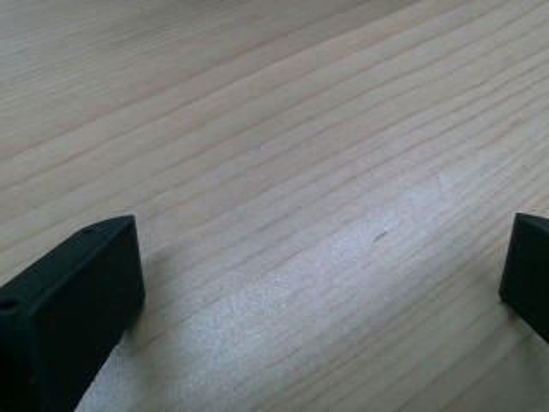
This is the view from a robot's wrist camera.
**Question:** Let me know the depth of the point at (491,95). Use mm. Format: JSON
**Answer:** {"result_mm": 157}

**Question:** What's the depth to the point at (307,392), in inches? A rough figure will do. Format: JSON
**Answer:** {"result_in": 4}

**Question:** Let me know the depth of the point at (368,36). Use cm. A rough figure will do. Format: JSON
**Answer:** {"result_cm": 17}

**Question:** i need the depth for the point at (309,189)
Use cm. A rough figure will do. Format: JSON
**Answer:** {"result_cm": 14}

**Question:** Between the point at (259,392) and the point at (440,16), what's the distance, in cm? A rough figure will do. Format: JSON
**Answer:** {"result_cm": 18}

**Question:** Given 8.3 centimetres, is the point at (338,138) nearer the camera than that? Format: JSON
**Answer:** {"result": false}

